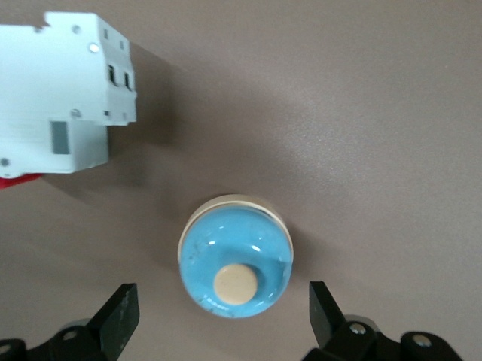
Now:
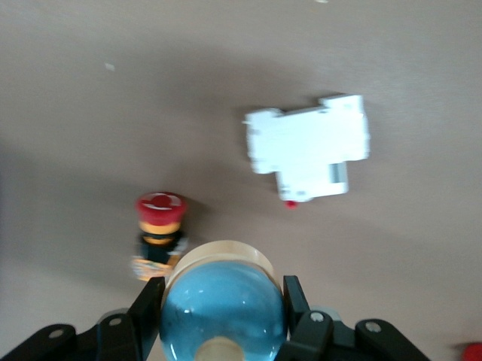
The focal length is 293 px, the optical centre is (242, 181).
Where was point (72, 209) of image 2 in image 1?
out of view
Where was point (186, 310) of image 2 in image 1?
moved
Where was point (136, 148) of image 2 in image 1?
out of view
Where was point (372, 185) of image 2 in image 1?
[156, 180]
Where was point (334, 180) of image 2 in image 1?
[54, 149]
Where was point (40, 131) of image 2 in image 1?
out of view
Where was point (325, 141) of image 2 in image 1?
[40, 81]
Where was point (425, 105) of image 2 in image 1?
[228, 76]
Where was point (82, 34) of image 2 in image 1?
out of view
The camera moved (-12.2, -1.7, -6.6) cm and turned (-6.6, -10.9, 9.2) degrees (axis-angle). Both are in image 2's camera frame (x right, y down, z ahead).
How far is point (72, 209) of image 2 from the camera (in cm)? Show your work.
Match in image 1: out of view, so can't triangulate
Estimated depth ~ 27.8 cm
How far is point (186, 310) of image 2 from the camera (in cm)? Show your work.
Match in image 1: it moved, so can't triangulate
Estimated depth ~ 11.8 cm
